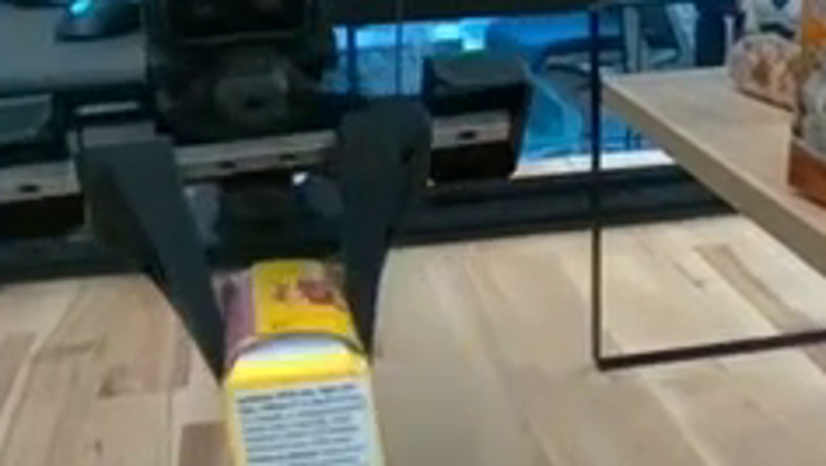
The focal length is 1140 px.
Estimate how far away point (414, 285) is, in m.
0.69
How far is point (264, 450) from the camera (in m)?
0.30
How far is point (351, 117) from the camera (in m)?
0.35
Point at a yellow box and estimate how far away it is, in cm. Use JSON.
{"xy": [299, 383], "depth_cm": 30.1}
